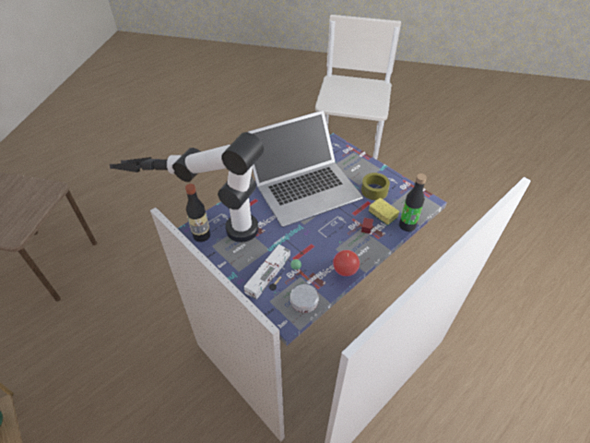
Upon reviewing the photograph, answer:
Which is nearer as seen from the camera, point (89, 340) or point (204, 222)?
point (204, 222)

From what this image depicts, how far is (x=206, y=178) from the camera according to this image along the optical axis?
9.531ft

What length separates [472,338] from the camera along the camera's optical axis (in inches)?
84.59

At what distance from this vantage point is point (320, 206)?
158.7 cm

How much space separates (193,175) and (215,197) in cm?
126.5

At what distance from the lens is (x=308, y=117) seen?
1676mm

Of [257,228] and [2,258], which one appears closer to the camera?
[257,228]

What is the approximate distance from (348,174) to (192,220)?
2.133 ft

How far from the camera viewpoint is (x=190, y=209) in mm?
1380

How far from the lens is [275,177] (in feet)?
5.487

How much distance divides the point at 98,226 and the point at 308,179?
1.562m

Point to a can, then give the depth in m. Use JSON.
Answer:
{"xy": [304, 298], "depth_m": 1.303}

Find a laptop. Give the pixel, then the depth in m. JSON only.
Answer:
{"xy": [300, 171], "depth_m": 1.706}

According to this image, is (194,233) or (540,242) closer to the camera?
(194,233)

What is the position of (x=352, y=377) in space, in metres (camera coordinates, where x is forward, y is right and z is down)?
(1.101, 0.145, 0.394)

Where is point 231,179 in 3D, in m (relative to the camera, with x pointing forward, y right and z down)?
(1.300, -0.188, -0.125)

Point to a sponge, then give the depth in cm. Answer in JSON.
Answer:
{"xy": [383, 211], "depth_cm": 153.9}

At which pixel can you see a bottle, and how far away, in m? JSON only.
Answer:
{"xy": [196, 215], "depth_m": 1.390}

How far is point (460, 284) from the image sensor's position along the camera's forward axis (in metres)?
1.518

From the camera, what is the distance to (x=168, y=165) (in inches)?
60.79

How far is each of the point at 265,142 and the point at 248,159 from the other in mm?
449
